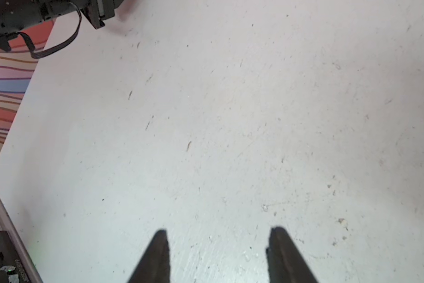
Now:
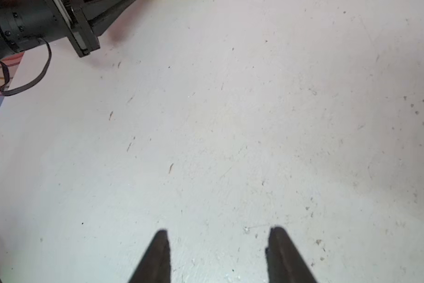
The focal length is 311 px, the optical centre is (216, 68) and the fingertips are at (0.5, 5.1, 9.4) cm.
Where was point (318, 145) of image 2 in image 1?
[341, 121]
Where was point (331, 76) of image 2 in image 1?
[356, 49]
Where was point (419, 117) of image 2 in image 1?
out of view
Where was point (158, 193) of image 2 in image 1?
[176, 170]
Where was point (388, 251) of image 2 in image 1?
[417, 231]
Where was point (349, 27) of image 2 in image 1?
out of view
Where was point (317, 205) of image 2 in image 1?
[339, 182]
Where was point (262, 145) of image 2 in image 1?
[282, 122]
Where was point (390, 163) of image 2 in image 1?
[421, 138]
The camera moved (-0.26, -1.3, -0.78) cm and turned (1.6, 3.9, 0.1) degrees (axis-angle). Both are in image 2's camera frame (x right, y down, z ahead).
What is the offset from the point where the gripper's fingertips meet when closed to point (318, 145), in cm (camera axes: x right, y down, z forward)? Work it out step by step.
In image 1: (341, 121)
Lens distortion: small, but non-square pixels can throw off triangulation
Depth ~ 23.6 cm
Right of the camera ~ 7.7 cm
Down from the camera ~ 5.4 cm
Offset = (right, down, depth) - fingertips = (7.7, 5.4, 23.6) - (0.5, 5.1, 9.4) = (7.2, 0.3, 14.2) cm
Between the fingers? no
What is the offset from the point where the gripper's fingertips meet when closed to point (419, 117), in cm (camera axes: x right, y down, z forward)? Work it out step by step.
In image 1: out of view, so can't triangulate
Depth ~ 20.6 cm
Right of the camera ~ 13.5 cm
Down from the camera ~ 3.0 cm
Offset = (right, down, depth) - fingertips = (13.5, 3.0, 20.6) - (0.5, 5.1, 9.4) = (13.0, -2.1, 11.2) cm
Between the fingers? no
